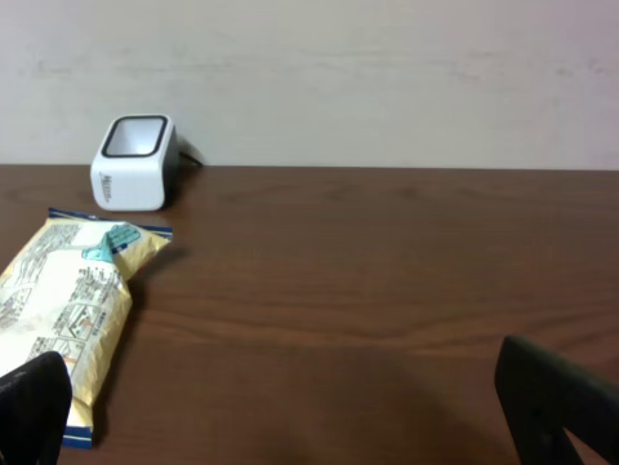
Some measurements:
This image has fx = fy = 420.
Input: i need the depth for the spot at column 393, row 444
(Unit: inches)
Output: 10.0
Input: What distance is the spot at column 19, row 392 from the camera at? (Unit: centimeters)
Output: 7.3
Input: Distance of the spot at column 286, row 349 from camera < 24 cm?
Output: no
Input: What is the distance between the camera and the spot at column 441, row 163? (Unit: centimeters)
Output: 60.3
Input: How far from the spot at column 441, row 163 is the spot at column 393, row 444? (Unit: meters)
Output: 0.435
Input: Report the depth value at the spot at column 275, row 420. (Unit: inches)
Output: 10.4
